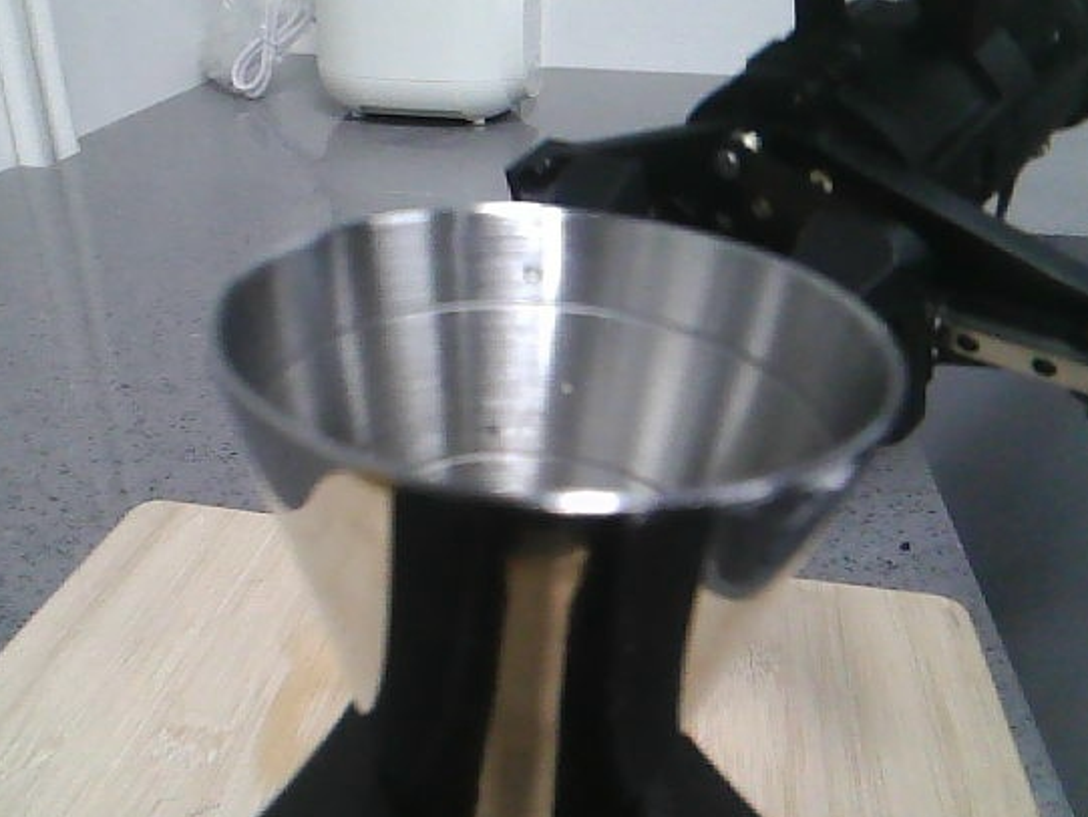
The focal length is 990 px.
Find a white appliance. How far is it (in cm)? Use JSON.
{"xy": [397, 55], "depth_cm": 94.7}
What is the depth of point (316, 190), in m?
0.762
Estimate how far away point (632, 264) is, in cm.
12.0
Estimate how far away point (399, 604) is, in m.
0.069
